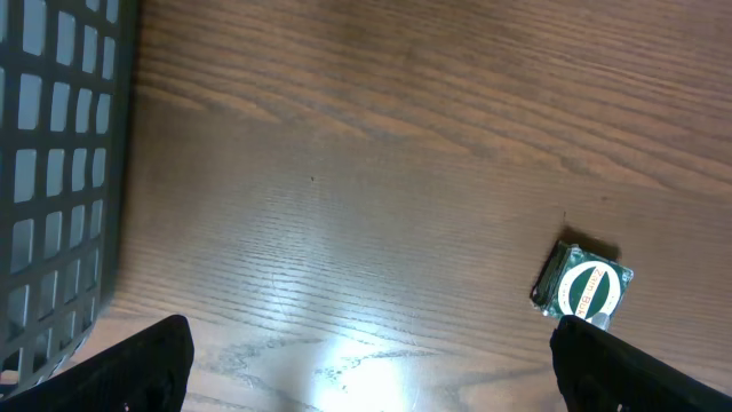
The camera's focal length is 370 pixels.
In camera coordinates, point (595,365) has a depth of 7cm.
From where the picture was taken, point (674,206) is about 33cm away.
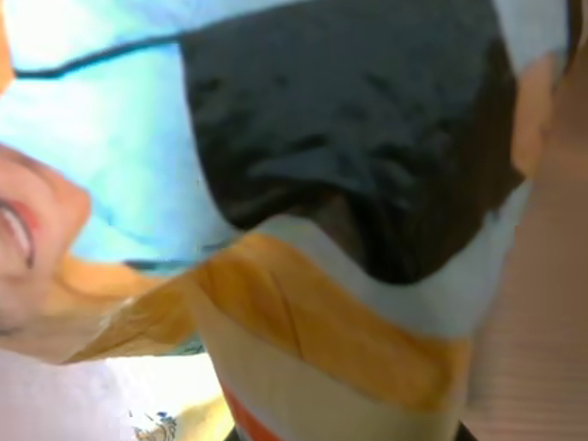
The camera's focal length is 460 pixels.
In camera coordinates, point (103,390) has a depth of 17cm.
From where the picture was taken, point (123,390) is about 17cm away.
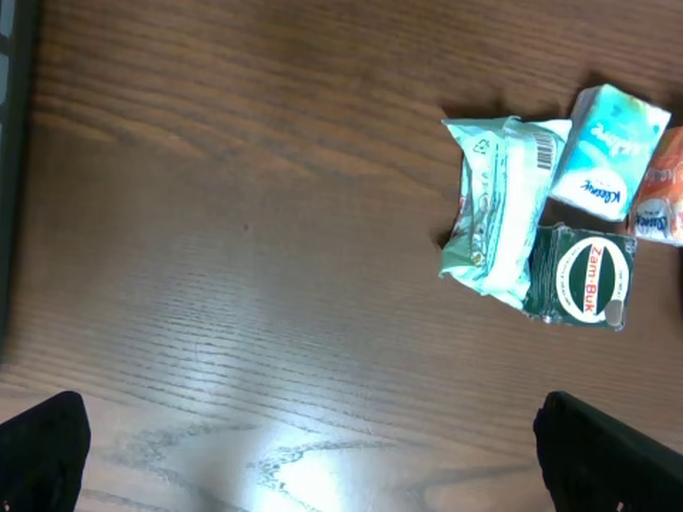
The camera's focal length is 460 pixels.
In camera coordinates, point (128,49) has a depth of 29cm.
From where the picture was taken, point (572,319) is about 31cm away.
